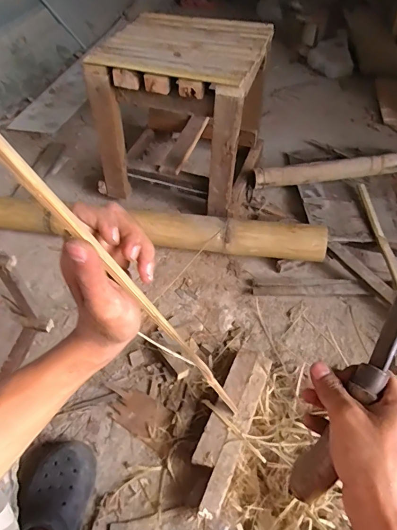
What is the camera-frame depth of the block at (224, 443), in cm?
75.5
